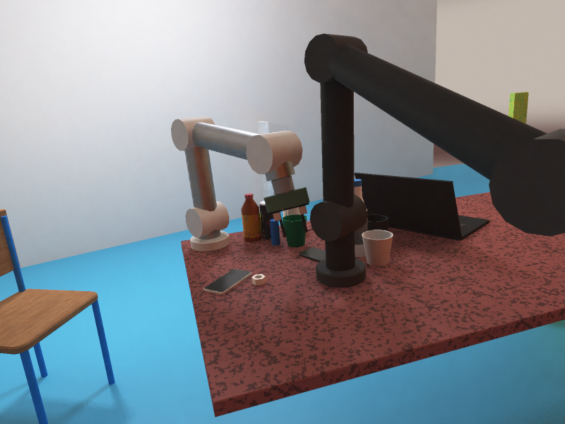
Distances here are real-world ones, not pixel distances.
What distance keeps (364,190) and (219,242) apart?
543 millimetres

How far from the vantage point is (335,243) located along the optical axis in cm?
102.5

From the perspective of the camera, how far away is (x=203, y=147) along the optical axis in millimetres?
1264

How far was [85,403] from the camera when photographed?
177.8cm

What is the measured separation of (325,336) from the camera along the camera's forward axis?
82.3 cm

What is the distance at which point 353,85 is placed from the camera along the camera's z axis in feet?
2.623

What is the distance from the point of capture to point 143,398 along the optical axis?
5.847 feet

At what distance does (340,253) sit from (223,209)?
51.6 centimetres

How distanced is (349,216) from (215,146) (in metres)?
0.467

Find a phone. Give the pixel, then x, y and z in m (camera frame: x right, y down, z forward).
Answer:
(227, 282), at (-0.148, 0.190, 1.090)

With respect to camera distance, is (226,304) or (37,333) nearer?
(226,304)

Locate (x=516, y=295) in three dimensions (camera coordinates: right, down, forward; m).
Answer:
(0.539, 0.191, 0.928)

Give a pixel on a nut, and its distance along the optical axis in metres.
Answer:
[258, 279], 1.073 metres

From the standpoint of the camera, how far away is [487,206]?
1.636m

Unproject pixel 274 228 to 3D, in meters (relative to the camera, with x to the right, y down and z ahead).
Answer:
(-0.027, 0.056, 1.352)

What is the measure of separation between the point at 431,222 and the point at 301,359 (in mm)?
764

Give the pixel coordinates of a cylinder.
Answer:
(275, 232)

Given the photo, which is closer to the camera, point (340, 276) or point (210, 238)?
point (340, 276)

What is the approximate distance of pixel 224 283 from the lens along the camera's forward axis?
108.7cm

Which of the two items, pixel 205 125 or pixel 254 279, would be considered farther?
pixel 205 125

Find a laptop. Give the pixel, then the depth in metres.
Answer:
(417, 205), 1.317 metres
